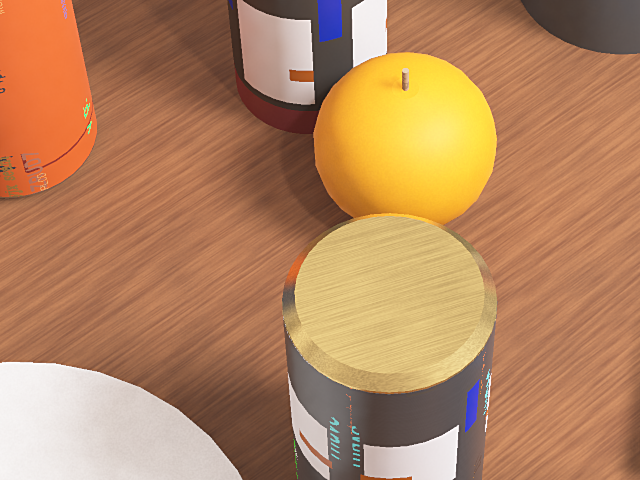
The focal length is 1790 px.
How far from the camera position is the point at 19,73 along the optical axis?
664mm

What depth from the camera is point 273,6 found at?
2.232 ft

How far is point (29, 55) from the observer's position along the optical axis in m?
0.660

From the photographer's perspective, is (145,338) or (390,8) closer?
(145,338)

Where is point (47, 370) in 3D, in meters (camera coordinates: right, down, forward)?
(-0.100, 0.048, 0.658)

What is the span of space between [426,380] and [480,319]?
2.6cm

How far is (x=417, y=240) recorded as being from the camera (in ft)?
1.827

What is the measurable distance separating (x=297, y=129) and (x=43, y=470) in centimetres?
18.3

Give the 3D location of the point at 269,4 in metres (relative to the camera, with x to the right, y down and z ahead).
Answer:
(-0.019, -0.090, 0.680)

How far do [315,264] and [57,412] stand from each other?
0.484ft

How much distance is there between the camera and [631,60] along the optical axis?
2.486 ft

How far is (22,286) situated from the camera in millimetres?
700

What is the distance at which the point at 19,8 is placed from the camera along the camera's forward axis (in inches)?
25.20

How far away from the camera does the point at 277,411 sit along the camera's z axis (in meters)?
0.663

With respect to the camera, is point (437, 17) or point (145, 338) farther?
point (437, 17)

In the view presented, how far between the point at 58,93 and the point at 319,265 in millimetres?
180

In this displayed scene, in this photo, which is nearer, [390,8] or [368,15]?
[368,15]
